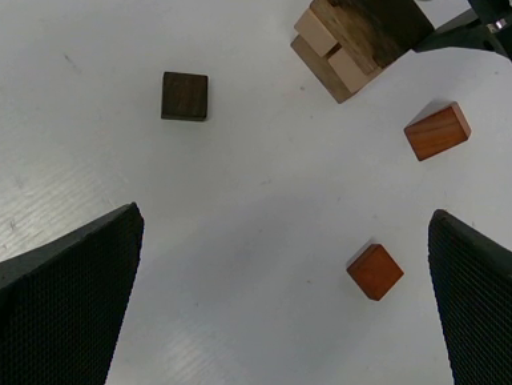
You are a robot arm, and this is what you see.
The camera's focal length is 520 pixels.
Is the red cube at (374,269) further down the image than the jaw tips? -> yes
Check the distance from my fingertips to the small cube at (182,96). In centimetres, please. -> 22.3
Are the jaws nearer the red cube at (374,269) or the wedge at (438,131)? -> red cube
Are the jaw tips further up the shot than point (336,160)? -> no
